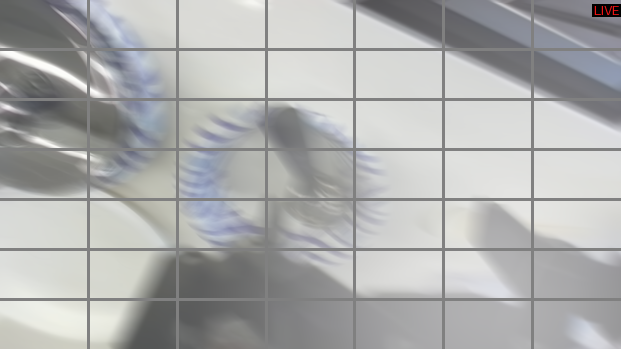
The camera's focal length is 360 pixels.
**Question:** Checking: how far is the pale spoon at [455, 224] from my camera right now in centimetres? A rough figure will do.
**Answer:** Approximately 32 cm

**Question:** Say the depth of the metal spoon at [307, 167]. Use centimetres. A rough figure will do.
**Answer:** Approximately 26 cm

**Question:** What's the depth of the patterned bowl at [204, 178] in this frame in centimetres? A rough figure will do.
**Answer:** Approximately 27 cm

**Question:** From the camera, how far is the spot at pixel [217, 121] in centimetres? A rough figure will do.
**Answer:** Approximately 24 cm

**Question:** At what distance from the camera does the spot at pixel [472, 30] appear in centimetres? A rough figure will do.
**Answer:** Approximately 27 cm

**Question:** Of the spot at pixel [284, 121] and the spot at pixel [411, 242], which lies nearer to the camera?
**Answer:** The spot at pixel [284, 121]

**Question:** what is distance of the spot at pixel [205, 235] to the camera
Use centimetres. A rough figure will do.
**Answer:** Approximately 29 cm

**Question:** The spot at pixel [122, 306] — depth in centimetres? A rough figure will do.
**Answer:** Approximately 38 cm

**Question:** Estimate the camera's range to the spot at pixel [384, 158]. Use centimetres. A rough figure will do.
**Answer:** Approximately 29 cm

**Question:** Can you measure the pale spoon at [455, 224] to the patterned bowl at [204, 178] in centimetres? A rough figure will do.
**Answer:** Approximately 22 cm

